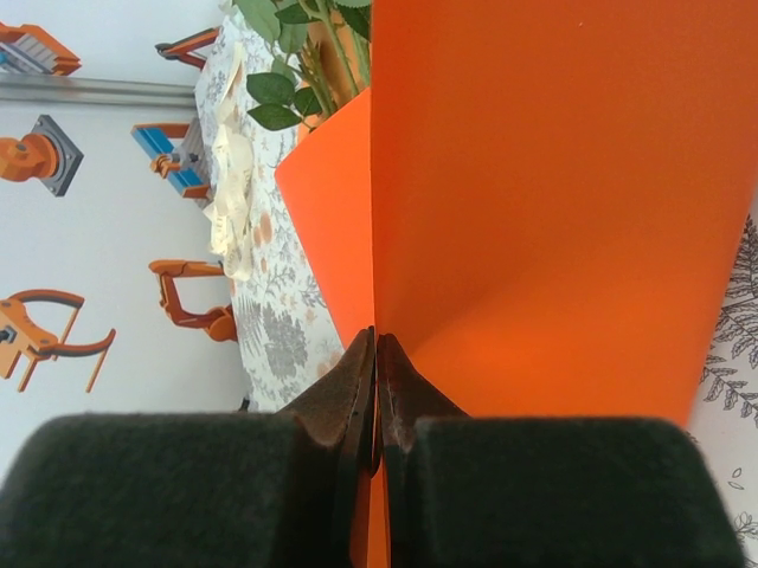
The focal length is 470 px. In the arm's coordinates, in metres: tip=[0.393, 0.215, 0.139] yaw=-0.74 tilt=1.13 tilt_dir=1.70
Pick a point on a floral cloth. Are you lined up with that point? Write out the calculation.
Floral cloth: at (290, 346)
Spot straight below the gripper: (412, 333)
Error right in the image ≈ -0.389 m
Error up in the image ≈ -0.160 m
Image right, in the arm's axes = (cos(yaw), sin(yaw)) = (cos(-0.74), sin(-0.74)) = (0.738, -0.674)
Image up, in the arm's axes = (-sin(yaw), cos(yaw)) = (0.674, 0.738)
Move = error right · image right + error up · image up = -0.389 · (0.738, -0.674) + (-0.160) · (0.674, 0.738) = (-0.395, 0.144) m
Goal = tip + move = (0.393, 0.215) + (-0.395, 0.144) = (-0.002, 0.359) m
Distance to move = √((-0.395)² + 0.144²) = 0.420 m
Lined up (within 0.02 m)? 0.420 ≥ 0.02, so no
